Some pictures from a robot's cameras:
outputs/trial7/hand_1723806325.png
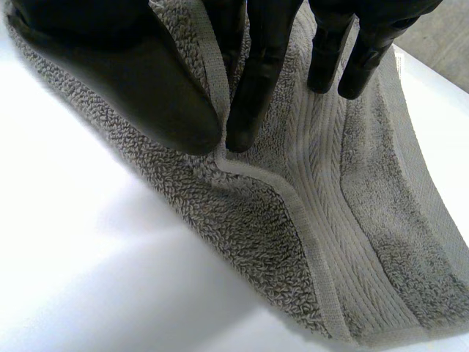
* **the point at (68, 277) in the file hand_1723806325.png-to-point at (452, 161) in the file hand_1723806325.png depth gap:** 18 cm
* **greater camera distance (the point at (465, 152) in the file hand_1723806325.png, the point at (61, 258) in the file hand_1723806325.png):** the point at (465, 152) in the file hand_1723806325.png
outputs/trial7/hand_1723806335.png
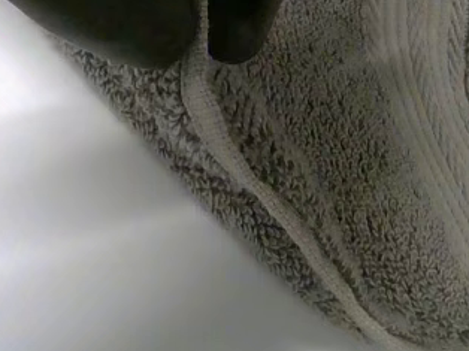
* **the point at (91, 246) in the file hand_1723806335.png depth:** 22 cm
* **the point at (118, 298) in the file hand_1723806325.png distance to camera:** 18 cm
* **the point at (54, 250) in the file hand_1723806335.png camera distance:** 22 cm
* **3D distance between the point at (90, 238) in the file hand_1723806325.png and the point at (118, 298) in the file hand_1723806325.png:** 4 cm
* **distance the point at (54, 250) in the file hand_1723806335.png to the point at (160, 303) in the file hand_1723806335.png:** 4 cm
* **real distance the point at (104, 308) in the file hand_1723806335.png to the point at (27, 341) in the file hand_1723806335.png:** 3 cm
